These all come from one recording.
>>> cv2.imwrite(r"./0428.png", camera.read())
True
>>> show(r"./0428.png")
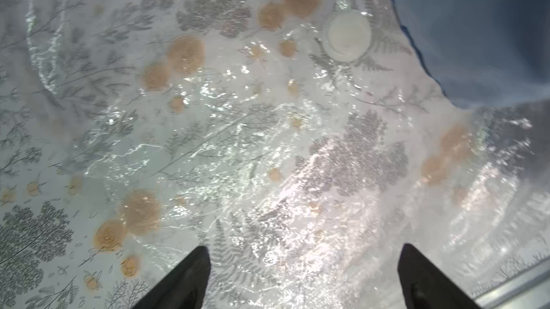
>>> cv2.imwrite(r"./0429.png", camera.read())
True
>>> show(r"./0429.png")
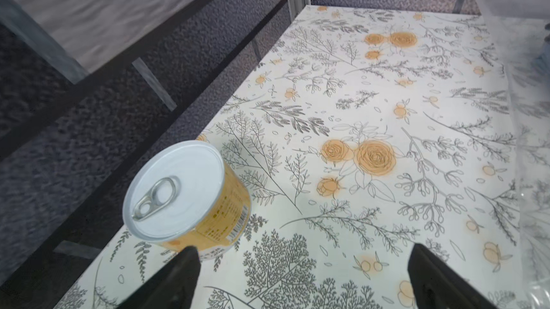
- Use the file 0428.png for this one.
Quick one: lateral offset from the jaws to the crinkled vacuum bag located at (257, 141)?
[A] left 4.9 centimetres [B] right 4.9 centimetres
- A
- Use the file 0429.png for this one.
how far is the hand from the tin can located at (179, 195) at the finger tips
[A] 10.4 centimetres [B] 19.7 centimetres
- A
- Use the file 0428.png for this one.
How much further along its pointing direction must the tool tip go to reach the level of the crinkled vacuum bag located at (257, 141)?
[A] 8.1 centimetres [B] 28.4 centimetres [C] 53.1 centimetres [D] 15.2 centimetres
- D
